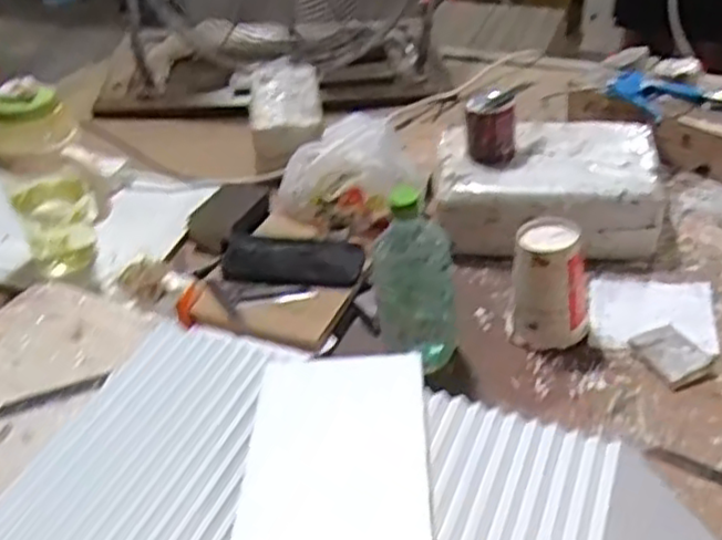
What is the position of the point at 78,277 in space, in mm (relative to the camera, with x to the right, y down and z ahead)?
(-372, 9, 991)

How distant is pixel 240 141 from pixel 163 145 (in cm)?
14.4

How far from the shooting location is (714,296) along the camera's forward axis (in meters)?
0.84

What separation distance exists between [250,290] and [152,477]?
32.1 centimetres

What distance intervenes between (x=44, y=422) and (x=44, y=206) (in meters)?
0.36

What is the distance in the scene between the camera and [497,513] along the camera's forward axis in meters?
0.52

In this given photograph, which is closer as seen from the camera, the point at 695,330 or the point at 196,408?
the point at 196,408

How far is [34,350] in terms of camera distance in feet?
2.38

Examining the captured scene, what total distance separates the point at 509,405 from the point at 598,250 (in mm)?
251

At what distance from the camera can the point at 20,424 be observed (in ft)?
2.14

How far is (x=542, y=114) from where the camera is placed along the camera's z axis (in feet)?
4.02

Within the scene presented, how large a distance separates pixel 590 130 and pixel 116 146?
2.205 feet

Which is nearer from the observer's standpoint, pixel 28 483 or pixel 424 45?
pixel 28 483

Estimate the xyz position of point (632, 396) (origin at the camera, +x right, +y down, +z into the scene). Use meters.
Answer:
(0.265, 0.124, 0.734)

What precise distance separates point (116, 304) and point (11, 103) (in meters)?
0.26

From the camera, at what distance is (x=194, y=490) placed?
1.863 ft

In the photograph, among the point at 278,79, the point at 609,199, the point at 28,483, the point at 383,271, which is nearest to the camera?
the point at 28,483

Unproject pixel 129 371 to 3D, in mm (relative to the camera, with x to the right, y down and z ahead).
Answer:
(-214, 93, 693)

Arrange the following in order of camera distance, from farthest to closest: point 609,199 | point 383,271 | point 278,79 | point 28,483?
point 278,79, point 609,199, point 383,271, point 28,483

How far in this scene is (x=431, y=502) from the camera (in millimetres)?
523

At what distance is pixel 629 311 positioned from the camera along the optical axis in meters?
0.85

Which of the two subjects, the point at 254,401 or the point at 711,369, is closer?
the point at 254,401

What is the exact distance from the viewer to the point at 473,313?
88.8 centimetres
